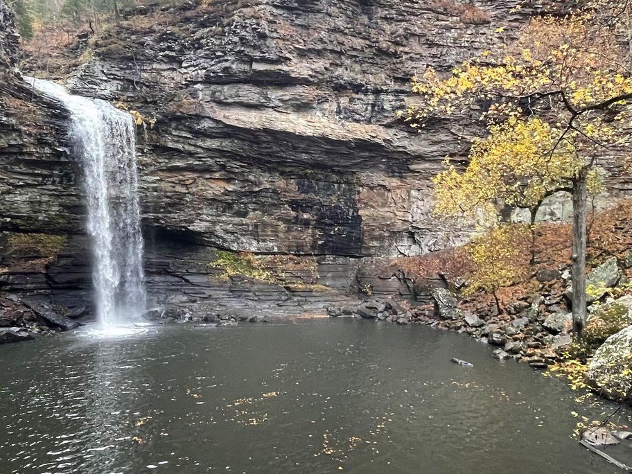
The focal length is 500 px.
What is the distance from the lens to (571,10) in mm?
25318

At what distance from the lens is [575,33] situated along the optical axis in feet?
73.0

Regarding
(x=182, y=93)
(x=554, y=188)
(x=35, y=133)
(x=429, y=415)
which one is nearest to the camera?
(x=429, y=415)

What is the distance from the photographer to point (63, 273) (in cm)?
2785

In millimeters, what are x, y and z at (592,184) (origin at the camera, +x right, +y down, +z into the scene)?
(12951, -2414, 22173)

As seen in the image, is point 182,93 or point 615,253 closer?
point 615,253

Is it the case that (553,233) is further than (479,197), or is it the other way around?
(553,233)

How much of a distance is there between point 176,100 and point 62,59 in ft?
34.4

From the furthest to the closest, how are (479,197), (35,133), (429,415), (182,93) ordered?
(182,93)
(35,133)
(479,197)
(429,415)

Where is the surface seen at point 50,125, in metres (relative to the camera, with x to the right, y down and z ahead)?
(-12.70, -5.35, 25.26)

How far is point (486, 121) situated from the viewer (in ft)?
103

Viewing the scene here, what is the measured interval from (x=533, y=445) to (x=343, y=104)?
2702 centimetres

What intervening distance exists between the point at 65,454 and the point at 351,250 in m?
25.0

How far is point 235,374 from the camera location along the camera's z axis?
16.3 meters

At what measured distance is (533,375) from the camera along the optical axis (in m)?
14.2

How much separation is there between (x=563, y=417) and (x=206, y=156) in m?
24.7

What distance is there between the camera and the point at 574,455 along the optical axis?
354 inches

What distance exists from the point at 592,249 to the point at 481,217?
8857 mm

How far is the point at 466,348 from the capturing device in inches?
735

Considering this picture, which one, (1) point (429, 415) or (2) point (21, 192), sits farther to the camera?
(2) point (21, 192)

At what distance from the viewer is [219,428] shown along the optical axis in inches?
451

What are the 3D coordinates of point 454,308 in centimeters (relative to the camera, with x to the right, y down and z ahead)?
(743, 375, 2552)

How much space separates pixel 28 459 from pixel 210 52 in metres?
27.3
